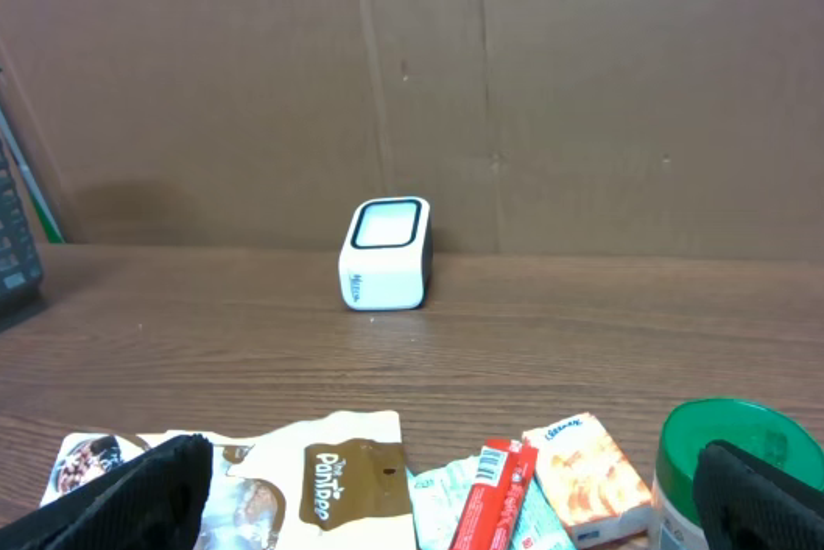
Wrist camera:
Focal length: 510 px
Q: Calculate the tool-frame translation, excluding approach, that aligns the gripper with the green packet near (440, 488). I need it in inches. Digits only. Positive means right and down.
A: [-0.4, +6.4]
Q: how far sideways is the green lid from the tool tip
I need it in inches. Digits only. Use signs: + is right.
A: +5.1
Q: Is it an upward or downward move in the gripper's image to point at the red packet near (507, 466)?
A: down
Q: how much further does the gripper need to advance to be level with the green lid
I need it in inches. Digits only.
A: 4.4
